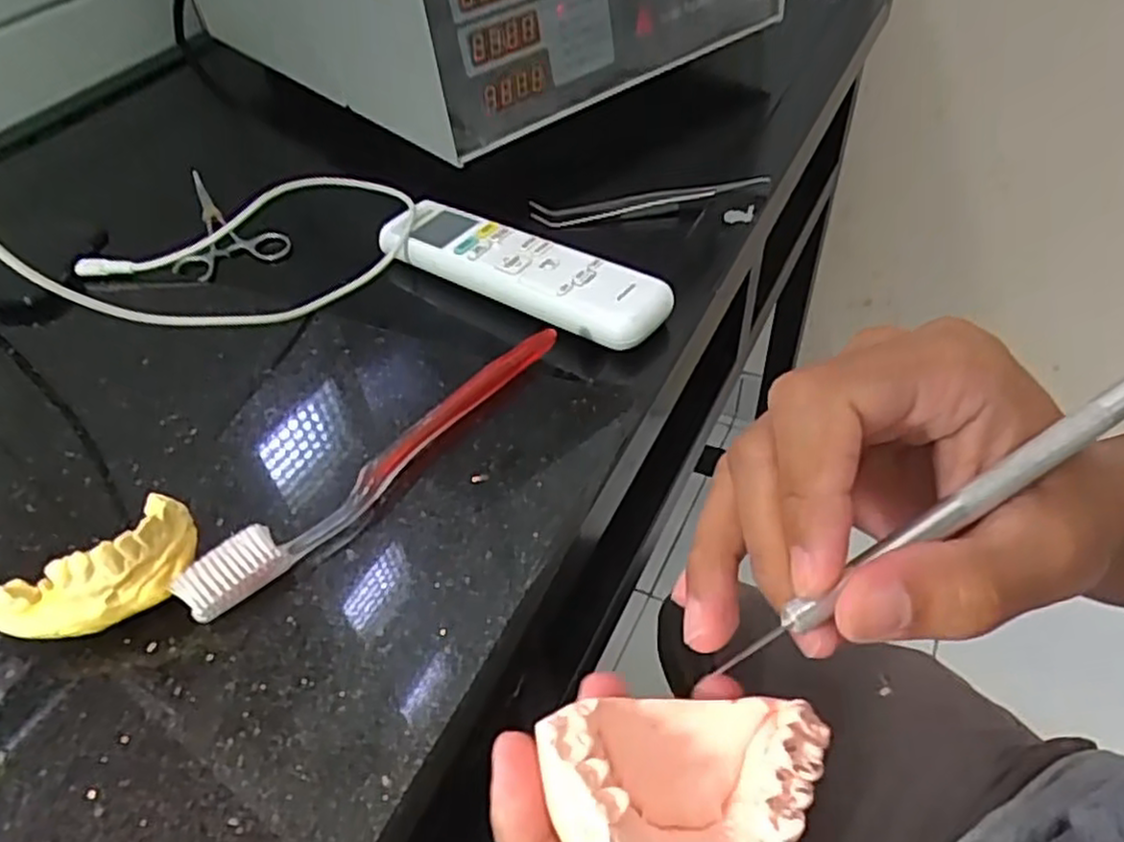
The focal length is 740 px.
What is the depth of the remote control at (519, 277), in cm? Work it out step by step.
Edge pixels: (408, 233), (663, 324)
Real size across the line of sight ≈ 14.6 cm
Size in pixels = √((663 - 408)² + (324 - 233)²) = 271 px
Depth = focal length × real size / size in pixels = 740 × 14.6 / 271 = 39.9 cm
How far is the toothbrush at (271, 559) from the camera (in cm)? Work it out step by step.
Edge pixels: (173, 596), (556, 340)
Real size across the line of sight ≈ 18.4 cm
Size in pixels = √((556 - 173)² + (596 - 340)²) = 461 px
Depth = focal length × real size / size in pixels = 740 × 18.4 / 461 = 29.5 cm
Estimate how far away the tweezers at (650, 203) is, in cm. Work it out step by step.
Edge pixels: (528, 209), (770, 183)
Real size across the line of sight ≈ 14.8 cm
Size in pixels = √((770 - 528)² + (209 - 183)²) = 243 px
Depth = focal length × real size / size in pixels = 740 × 14.8 / 243 = 45.1 cm
